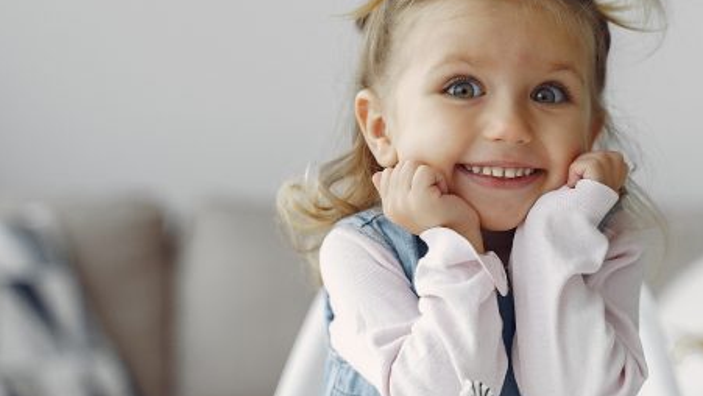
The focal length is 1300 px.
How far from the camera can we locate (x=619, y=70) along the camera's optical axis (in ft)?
3.42

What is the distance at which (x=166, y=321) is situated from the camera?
2798 mm

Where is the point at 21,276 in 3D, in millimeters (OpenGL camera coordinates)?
(-647, -154, -2538)

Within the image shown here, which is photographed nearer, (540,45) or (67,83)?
(540,45)

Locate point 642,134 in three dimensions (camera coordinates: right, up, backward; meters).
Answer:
(0.26, 0.06, -1.15)

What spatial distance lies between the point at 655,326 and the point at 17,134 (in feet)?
6.80

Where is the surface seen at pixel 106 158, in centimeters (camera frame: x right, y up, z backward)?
(-57, 9, -304)

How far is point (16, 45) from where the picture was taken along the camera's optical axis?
9.89ft

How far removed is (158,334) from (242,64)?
2.15 feet

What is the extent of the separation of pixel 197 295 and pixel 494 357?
6.24 ft

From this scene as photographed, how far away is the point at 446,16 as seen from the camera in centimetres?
93

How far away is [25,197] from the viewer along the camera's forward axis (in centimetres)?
282

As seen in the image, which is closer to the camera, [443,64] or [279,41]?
[443,64]

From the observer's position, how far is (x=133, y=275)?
275 cm

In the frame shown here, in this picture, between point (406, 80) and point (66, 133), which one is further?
point (66, 133)

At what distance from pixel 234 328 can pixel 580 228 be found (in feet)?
6.14

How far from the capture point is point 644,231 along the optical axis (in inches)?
38.3

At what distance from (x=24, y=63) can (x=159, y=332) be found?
742 millimetres

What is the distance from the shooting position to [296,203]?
105 cm

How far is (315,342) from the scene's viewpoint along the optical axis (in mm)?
1226

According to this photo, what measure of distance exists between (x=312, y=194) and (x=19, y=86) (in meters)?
2.13
